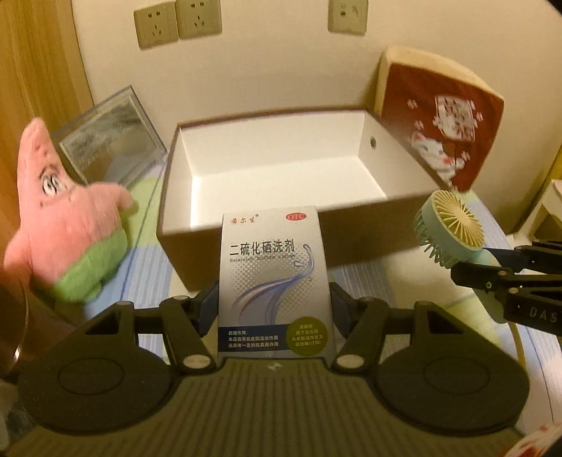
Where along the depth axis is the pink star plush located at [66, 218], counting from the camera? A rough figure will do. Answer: Estimated at 24 centimeters.
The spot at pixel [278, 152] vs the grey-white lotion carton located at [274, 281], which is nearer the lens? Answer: The grey-white lotion carton located at [274, 281], by the look of it.
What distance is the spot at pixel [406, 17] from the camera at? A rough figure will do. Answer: It's about 39 centimeters away.
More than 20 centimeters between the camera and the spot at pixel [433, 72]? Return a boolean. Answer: true
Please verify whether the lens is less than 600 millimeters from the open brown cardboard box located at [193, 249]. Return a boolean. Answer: true
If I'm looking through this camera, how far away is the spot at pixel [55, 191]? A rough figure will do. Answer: Its depth is about 24 centimeters.
